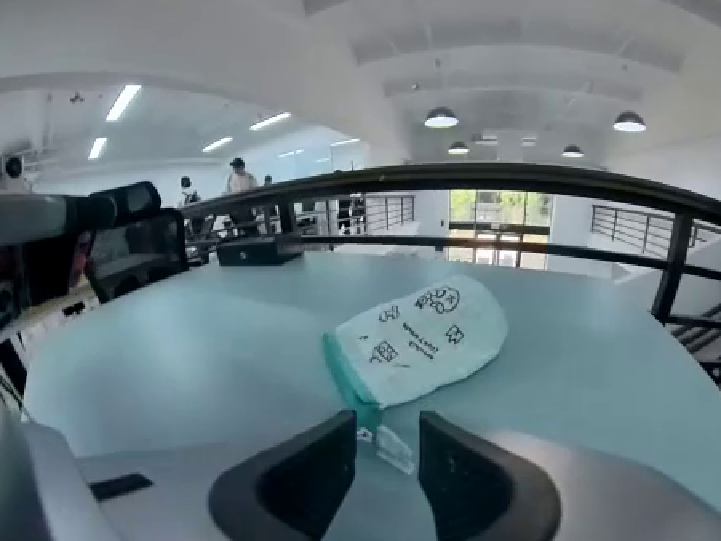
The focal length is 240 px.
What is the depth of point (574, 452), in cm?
14.3
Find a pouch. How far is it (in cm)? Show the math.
Location: (416, 338)
Opposite edges: (396, 300), (440, 387)
Span in the image = √((440 - 396)² + (387 - 300)²) = 97 px
Physical span ≈ 10.6 cm
Depth = focal length × physical span / span in the image = 240 × 10.6 / 97 = 26.2 cm
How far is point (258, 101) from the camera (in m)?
2.407
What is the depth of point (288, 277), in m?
0.567
